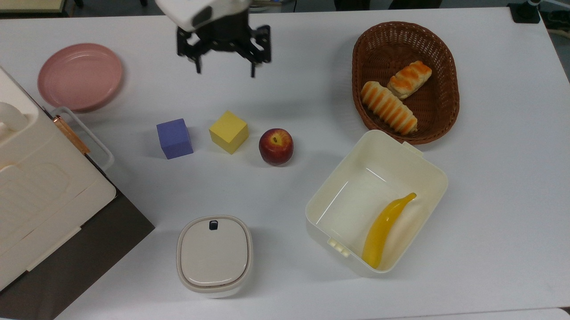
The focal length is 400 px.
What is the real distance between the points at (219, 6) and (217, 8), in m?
0.004
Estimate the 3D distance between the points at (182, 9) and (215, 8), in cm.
4.3
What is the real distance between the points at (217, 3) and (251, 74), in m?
0.192
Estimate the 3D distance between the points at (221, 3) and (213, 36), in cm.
7.3
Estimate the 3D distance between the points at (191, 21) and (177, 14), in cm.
1.9
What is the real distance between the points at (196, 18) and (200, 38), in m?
0.111
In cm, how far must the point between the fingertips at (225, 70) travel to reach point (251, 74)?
4.8
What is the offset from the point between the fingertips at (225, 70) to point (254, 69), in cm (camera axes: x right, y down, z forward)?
5.1, 0.1, -1.5
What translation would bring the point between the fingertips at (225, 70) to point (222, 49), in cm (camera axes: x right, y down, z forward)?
0.4, -2.0, -6.5
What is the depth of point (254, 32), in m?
0.607
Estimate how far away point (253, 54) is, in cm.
65.7
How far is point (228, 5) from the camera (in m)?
0.514
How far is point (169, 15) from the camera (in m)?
0.496
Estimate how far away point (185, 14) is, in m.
0.485
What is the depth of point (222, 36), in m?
0.569
